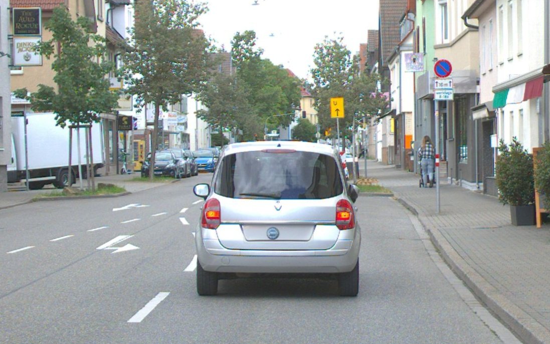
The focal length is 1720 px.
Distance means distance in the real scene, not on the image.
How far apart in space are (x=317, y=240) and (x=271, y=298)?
111cm

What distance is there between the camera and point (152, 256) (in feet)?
77.7

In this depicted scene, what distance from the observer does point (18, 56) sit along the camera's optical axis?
2389 inches

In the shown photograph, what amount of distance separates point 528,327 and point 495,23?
35015mm

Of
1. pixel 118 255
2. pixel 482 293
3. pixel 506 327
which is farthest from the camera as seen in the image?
pixel 118 255

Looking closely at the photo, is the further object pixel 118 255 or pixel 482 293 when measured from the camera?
pixel 118 255

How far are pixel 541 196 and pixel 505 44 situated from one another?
16779 mm

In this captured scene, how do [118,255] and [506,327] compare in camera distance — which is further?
[118,255]

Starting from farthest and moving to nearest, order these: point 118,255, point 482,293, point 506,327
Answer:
1. point 118,255
2. point 482,293
3. point 506,327

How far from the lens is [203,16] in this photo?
261 feet

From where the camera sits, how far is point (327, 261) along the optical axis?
16.5 meters

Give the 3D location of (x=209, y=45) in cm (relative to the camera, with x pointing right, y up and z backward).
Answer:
(-298, 572, -7848)

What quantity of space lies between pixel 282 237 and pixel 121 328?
2625mm

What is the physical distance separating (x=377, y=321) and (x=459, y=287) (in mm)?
4089

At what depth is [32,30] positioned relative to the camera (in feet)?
203

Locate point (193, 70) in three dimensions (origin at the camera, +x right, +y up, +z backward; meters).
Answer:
(-3.74, 4.64, -79.29)

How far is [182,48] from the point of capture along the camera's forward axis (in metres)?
76.9

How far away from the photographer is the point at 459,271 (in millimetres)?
21352

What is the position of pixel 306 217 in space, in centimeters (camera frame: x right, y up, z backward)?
(30, -43, -1650)

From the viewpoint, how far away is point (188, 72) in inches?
3075

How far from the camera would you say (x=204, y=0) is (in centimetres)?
7936

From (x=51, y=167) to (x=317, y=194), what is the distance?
5120 centimetres
